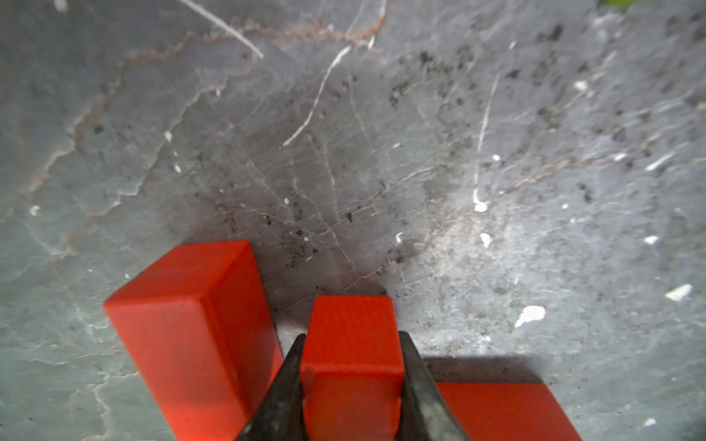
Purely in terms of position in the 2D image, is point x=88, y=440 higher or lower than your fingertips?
lower
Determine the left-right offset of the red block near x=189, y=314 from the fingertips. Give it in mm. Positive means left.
+43
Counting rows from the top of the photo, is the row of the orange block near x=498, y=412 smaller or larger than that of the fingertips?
larger
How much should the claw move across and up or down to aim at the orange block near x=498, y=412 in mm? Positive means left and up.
-59, -24
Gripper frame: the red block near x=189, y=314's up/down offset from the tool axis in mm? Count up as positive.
+36
